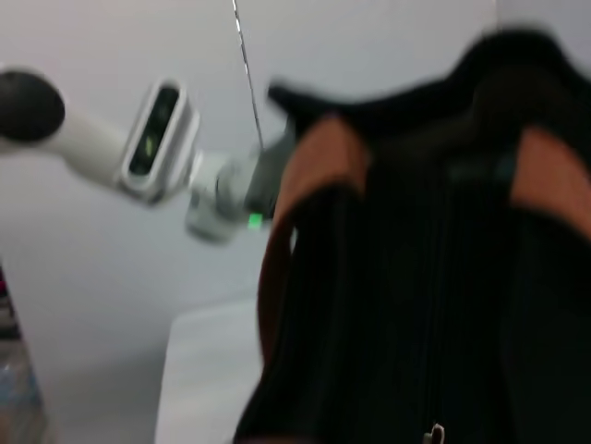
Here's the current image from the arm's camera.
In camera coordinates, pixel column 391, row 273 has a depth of 6 inches.
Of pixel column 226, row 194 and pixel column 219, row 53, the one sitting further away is pixel column 219, row 53.
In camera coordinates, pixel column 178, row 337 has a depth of 32 inches.
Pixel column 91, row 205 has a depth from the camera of 32 inches.
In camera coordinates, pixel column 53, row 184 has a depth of 31 inches.
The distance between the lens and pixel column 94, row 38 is 30 inches.
